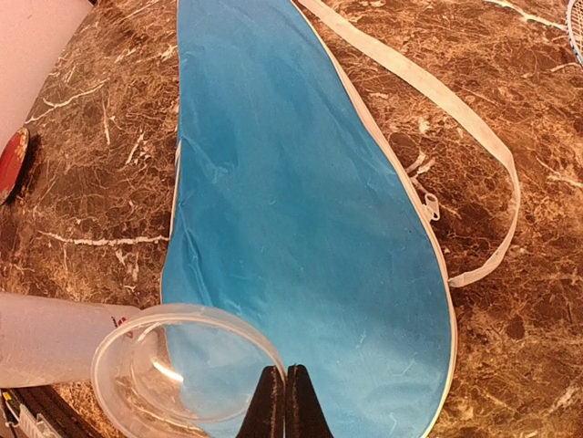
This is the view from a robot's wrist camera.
Report the depth value at the surface at 443,186.
around 8.3 inches

Given 7 inches, is the surface at 228,91 nearer the camera than that? Write 1 for yes and 0 for no.
0

Which is closer: the surface at 55,167, the surface at 199,88?
the surface at 199,88

Compare the depth of the surface at 281,331 and the surface at 218,206. Which is farther?
the surface at 218,206

Can you measure the surface at 443,186 to the surface at 485,116?
around 3.0 inches

